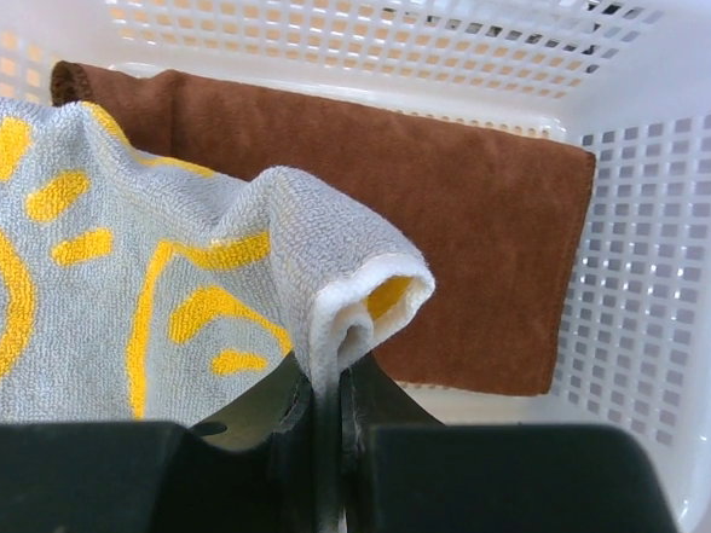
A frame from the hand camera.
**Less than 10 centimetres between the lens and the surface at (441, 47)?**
no

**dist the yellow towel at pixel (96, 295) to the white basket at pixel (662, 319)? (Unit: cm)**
26.0

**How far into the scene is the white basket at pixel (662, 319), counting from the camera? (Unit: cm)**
24.0

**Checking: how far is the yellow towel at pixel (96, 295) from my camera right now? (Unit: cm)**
17.6

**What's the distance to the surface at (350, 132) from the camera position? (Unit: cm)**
26.3

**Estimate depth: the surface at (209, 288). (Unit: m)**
0.165

